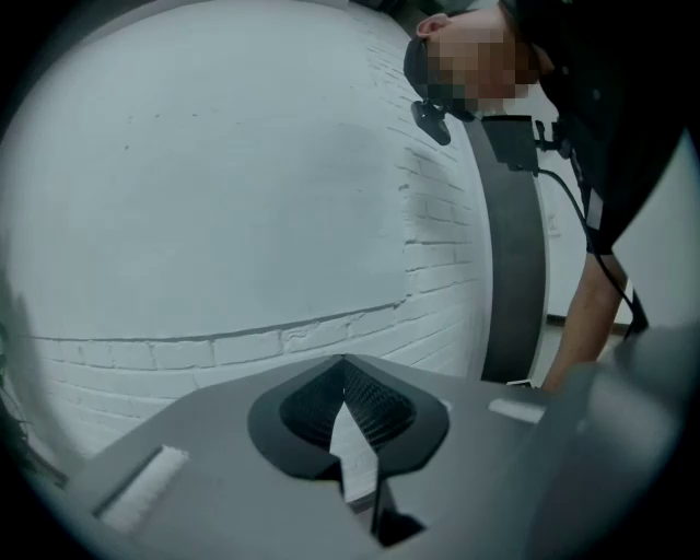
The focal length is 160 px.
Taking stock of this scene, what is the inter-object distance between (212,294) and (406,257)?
0.380 m

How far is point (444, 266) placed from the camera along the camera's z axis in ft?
1.409

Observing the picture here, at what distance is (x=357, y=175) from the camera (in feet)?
0.984

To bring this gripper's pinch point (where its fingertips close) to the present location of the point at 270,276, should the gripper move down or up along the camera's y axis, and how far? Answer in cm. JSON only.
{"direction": "up", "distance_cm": 5.7}

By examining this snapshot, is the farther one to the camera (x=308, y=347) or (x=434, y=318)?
(x=434, y=318)

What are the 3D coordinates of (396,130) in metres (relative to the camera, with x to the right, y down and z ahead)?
(0.124, -0.394, 0.344)

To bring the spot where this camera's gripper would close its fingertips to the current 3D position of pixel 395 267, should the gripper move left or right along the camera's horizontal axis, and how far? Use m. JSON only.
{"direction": "right", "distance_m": 0.090}

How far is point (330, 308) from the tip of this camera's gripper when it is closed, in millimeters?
185

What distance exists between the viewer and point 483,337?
572 mm

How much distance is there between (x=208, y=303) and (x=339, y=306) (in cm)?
21.9

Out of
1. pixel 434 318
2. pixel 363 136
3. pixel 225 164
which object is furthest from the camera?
pixel 434 318

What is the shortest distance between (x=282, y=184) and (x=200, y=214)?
0.141m

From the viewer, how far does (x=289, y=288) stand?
25.9 centimetres

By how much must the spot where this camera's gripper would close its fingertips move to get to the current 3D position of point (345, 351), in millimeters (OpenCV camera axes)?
(-18, 92, 201)

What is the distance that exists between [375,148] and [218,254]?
382mm

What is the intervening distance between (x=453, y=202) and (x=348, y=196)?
1.219 ft

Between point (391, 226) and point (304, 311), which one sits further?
point (391, 226)

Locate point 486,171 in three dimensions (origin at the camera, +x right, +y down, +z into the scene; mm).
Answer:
(535, -423, 470)

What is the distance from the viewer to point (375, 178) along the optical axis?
31.9cm

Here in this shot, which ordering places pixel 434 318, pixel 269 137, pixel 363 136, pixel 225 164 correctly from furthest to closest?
pixel 434 318, pixel 363 136, pixel 269 137, pixel 225 164

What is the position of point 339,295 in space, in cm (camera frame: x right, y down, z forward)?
(-1.9, 3.1, 29.6)

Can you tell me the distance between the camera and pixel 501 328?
0.524 m

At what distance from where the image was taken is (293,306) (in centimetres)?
26.2

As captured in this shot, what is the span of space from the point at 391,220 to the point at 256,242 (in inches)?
10.43

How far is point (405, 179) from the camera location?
1.170ft

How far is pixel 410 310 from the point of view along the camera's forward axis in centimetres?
38.0

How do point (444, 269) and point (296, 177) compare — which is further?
point (444, 269)
